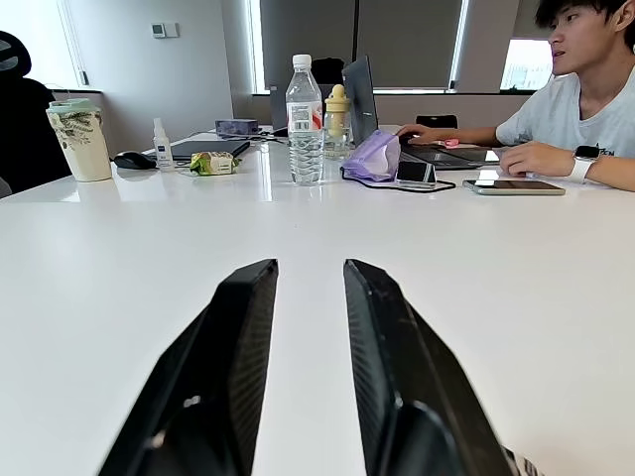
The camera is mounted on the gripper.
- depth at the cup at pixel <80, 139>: 22.4 in
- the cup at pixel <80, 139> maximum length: 6.1 in
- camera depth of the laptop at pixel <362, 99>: 30.1 in
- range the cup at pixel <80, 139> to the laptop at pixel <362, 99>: 24.5 in
